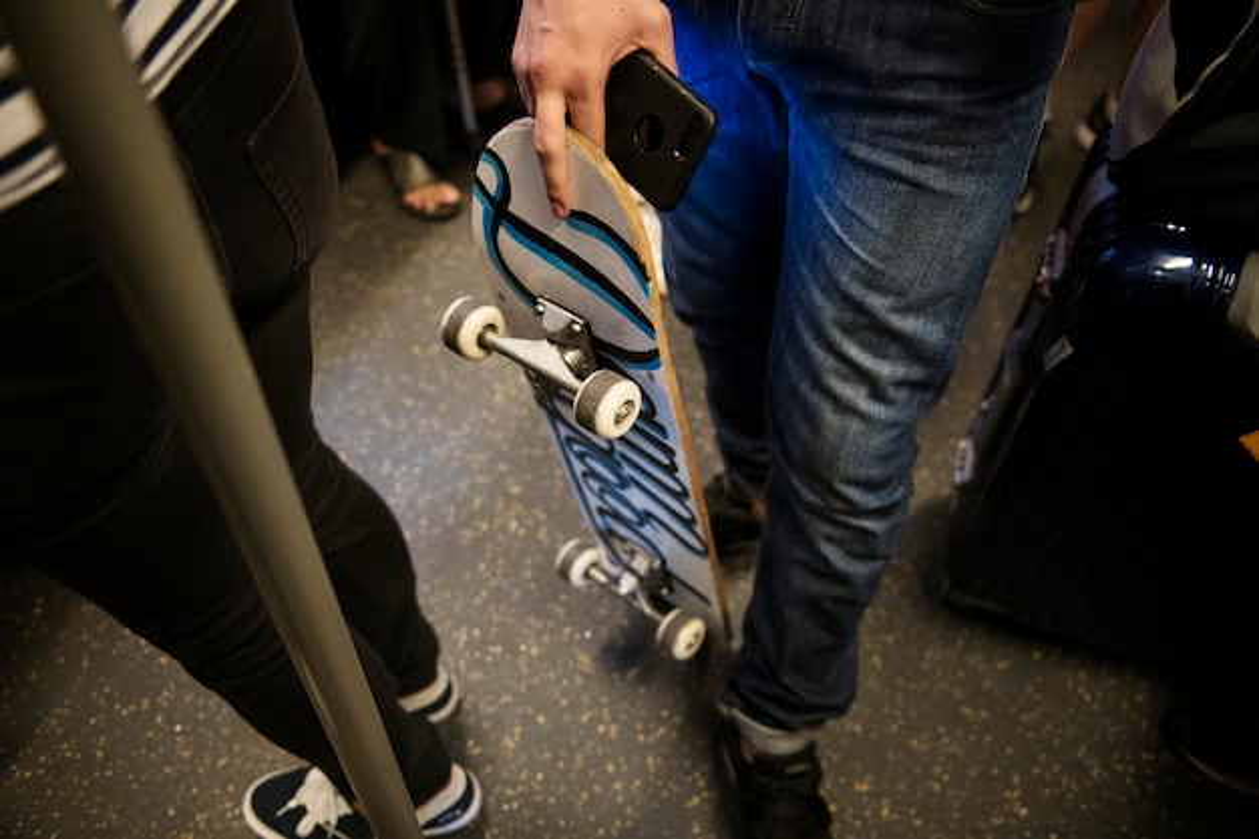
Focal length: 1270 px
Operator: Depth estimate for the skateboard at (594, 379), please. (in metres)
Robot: 1.2 m
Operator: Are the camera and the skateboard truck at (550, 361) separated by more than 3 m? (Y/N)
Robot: N
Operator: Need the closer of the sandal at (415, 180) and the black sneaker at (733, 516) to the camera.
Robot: The black sneaker
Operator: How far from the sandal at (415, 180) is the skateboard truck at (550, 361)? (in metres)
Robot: 1.4 m
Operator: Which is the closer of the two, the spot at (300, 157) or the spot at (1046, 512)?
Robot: The spot at (300, 157)
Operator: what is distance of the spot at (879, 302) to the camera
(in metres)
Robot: 1.1 m
